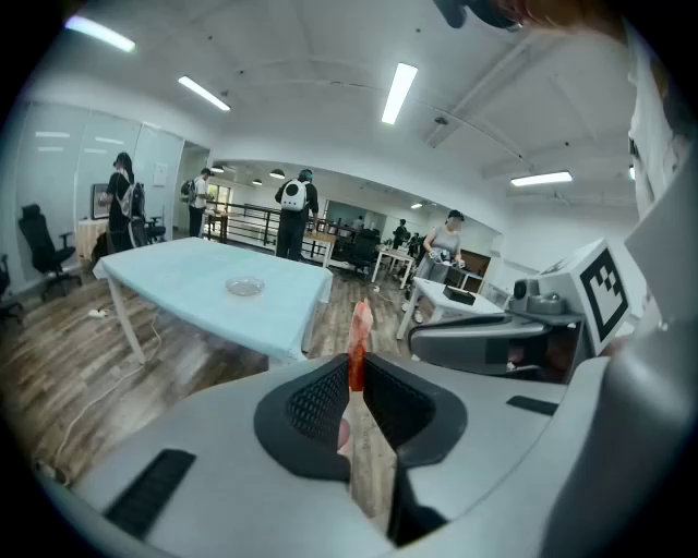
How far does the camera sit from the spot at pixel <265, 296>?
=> 0.605 m
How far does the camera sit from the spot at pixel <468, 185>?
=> 2.958 m
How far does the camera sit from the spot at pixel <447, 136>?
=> 2.107 m
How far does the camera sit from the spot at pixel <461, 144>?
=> 2.273 m
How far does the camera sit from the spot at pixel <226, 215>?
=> 3.018 m
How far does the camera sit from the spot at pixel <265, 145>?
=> 2.775 m
